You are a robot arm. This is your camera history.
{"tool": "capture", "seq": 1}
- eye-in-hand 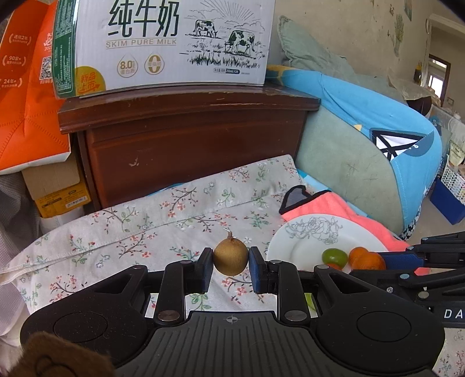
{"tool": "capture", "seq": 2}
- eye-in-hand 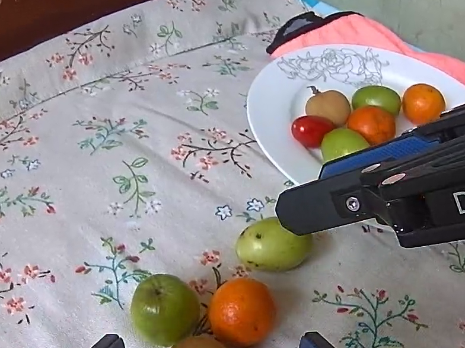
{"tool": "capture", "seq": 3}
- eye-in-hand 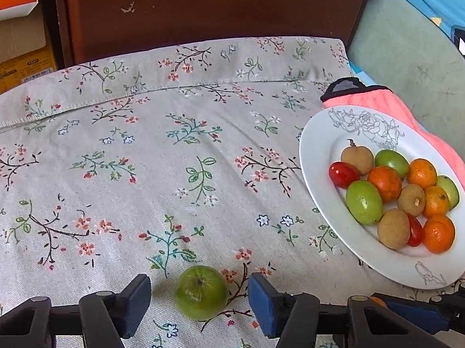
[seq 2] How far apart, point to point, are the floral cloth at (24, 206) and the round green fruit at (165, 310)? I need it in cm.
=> 12.2 cm
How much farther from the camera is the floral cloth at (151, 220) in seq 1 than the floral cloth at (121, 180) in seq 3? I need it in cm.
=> 7.5 cm
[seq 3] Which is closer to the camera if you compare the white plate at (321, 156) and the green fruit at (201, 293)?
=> the green fruit
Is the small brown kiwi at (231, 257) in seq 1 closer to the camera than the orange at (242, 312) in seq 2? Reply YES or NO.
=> YES
